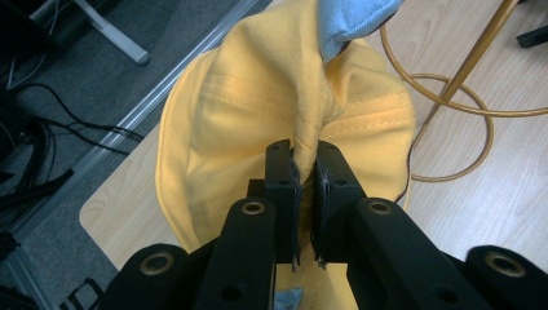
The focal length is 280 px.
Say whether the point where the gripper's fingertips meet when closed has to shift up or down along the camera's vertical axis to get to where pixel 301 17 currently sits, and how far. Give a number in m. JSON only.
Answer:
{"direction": "up", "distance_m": 0.061}

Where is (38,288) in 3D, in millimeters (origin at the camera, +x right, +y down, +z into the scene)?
(-885, 500, 1046)

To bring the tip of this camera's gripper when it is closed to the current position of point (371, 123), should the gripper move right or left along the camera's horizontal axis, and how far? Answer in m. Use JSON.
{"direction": "right", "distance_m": 0.040}

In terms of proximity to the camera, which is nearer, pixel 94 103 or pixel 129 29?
pixel 94 103

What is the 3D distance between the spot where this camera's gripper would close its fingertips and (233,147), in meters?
0.04

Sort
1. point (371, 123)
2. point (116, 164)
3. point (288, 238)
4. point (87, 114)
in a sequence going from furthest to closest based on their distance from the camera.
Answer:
point (87, 114) > point (116, 164) > point (371, 123) > point (288, 238)

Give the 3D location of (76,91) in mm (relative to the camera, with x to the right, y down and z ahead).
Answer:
(-961, -314, 1356)

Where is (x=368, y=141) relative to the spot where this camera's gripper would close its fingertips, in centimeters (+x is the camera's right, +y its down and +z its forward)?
(3.8, -1.5, 2.8)

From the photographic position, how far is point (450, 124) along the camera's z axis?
0.38 meters

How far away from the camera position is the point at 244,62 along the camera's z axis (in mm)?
136

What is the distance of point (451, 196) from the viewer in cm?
34.4

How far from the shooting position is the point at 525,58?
1.274ft

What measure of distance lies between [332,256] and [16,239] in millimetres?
1525

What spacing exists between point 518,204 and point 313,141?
365mm

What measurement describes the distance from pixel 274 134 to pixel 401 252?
90 mm

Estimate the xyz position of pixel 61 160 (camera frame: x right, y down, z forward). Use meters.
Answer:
(-0.940, 0.023, 1.230)

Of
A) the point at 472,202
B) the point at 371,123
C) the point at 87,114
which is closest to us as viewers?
the point at 371,123

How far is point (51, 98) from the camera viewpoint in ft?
4.50

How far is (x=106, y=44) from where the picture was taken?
4.676 feet

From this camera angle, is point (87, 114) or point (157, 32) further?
point (157, 32)

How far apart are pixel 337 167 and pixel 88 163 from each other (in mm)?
1376

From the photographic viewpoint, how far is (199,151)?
155mm

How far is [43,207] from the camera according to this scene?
116.3 cm

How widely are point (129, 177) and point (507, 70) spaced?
572 mm

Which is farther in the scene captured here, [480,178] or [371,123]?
[480,178]

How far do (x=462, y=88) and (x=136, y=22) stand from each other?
5.117ft

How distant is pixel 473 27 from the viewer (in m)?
0.42
